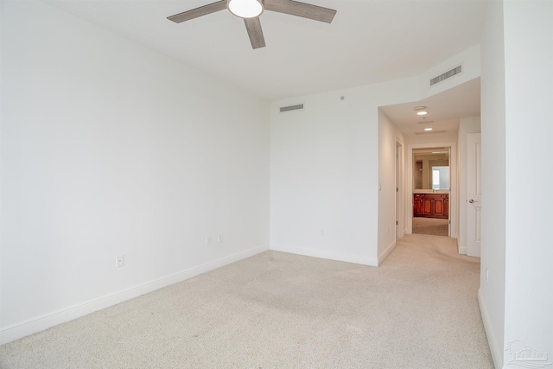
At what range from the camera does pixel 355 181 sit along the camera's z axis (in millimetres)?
4285

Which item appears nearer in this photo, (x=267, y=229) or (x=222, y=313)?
(x=222, y=313)

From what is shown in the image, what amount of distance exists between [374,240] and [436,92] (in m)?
2.14

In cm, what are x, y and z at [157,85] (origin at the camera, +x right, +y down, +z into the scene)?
(-135, -112, 320)

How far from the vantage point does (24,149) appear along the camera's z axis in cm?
221

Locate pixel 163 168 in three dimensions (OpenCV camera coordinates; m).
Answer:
(-1.31, -0.19, 3.27)

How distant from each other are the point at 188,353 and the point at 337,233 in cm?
297

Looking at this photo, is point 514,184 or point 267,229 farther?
point 267,229

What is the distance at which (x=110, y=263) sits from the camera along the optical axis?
9.10 feet

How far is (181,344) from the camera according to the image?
6.88 feet

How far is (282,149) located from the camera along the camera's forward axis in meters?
5.00

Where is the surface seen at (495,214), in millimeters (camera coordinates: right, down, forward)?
(1584, 219, 2029)

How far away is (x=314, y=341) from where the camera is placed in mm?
2135

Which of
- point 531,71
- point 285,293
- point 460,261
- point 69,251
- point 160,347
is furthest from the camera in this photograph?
point 460,261

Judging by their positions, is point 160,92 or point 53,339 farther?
point 160,92

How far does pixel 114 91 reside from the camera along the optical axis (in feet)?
9.18

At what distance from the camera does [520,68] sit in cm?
166

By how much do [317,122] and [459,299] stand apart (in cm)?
305

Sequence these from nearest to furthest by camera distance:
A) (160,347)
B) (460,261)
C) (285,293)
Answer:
1. (160,347)
2. (285,293)
3. (460,261)

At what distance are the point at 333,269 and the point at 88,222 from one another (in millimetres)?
3017

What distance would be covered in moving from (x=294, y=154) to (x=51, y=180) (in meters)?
3.36

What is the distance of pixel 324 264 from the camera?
4.22 metres

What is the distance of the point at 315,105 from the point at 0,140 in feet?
12.6
